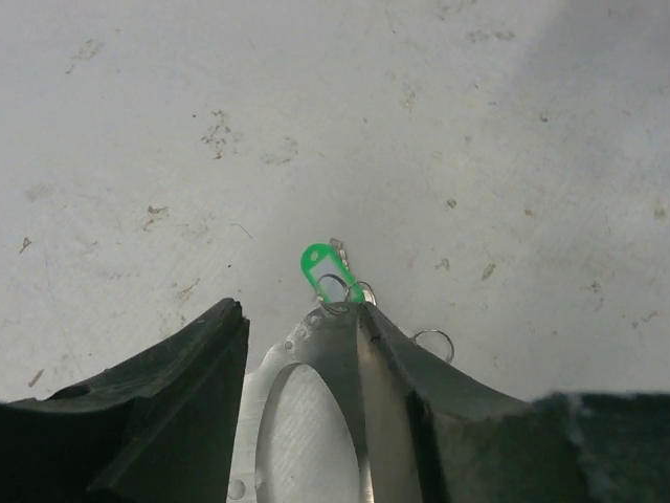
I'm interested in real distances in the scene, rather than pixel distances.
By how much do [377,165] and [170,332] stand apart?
162mm

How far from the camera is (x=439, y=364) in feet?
0.309

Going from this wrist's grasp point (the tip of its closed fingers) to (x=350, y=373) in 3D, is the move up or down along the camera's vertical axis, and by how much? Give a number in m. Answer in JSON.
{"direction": "down", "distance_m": 0.047}

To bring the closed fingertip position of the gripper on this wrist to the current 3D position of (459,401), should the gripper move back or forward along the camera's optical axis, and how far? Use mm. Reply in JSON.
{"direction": "back", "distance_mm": 78}

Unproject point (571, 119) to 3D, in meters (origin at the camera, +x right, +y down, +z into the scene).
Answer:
(0.139, -0.078, 0.274)

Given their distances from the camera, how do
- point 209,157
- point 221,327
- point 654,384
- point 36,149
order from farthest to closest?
point 36,149, point 209,157, point 654,384, point 221,327

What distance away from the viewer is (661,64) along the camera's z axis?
0.909ft

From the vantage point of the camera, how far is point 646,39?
0.283 m

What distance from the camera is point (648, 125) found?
26.7 cm

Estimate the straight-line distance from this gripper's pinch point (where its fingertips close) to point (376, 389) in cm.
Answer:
4.3

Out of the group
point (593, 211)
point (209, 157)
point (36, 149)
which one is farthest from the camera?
point (36, 149)

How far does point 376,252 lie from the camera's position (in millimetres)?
265

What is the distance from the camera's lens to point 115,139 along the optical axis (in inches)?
12.39

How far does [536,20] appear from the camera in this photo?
298 millimetres

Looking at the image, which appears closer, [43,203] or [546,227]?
[546,227]

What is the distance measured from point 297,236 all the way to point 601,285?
6.62 inches

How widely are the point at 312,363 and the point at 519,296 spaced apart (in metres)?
0.118

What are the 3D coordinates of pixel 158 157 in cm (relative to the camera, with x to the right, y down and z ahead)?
(-12.1, -6.4, 30.5)

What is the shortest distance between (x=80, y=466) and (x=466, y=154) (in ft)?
0.860

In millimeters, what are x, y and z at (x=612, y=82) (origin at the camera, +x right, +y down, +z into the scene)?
(166, -101, 278)

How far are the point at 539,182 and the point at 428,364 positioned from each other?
208 mm

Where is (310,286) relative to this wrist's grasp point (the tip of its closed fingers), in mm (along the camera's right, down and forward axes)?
(-2, 2, 115)

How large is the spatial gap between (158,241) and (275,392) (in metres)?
0.122

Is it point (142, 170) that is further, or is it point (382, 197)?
point (142, 170)

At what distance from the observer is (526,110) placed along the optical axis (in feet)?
0.918

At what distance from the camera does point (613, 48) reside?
0.284m

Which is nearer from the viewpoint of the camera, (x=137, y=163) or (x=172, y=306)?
(x=172, y=306)
